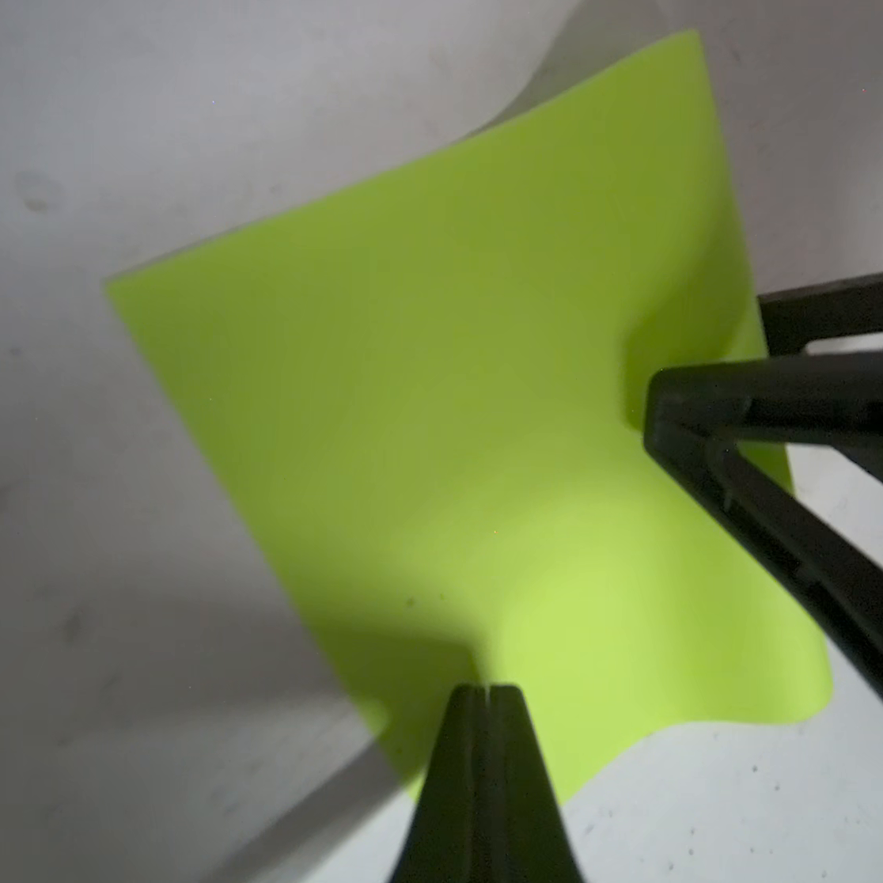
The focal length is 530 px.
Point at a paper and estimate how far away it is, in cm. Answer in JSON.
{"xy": [406, 350], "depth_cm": 8.2}
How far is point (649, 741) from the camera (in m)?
0.123
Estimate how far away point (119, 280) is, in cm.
6.4
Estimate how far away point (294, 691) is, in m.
0.083
